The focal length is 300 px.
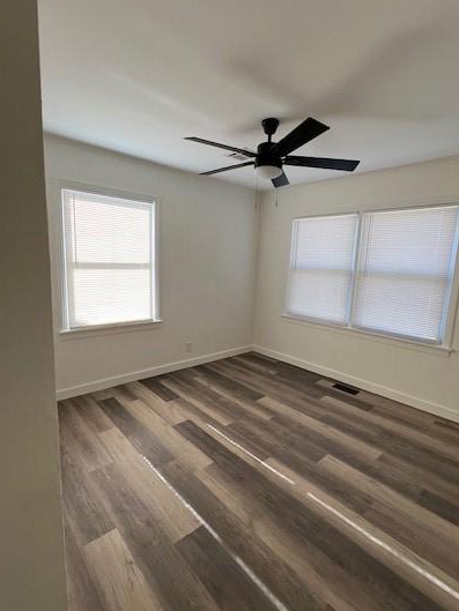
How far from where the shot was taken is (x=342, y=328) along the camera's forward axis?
375 cm

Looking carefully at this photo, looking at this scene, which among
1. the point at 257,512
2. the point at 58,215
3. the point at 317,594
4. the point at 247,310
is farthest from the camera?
the point at 247,310

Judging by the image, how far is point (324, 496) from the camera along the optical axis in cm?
195

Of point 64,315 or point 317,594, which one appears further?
point 64,315

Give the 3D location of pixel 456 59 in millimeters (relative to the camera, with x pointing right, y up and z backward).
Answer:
(1151, 1249, -1514)

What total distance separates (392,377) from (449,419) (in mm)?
624

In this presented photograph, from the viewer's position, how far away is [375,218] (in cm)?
339

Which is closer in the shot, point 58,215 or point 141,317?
point 58,215

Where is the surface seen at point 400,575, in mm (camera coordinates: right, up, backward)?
(840, -1328, -1462)

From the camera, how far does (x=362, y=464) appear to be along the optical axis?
2.26 m

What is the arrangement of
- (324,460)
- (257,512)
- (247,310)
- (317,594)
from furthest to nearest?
1. (247,310)
2. (324,460)
3. (257,512)
4. (317,594)

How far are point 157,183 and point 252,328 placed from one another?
2581 mm

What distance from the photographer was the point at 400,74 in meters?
1.65

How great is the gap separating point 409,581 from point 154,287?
326cm

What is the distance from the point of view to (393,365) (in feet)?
10.9

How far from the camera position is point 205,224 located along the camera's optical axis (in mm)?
4007

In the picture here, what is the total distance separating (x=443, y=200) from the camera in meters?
2.88

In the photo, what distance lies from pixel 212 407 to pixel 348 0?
299 centimetres

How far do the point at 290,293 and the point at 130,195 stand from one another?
244cm

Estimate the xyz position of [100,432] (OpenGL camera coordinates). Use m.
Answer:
(-1.10, -1.08, -2.59)

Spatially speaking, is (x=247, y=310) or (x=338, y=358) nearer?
(x=338, y=358)

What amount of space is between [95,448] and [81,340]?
1236mm

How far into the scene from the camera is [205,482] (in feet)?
6.69
